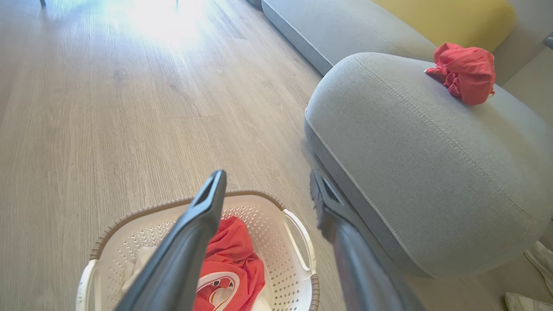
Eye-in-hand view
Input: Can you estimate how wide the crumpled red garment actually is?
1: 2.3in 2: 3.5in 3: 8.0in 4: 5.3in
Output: 4
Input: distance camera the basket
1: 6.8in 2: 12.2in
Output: 2
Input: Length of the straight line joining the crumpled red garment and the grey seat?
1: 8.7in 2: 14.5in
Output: 1
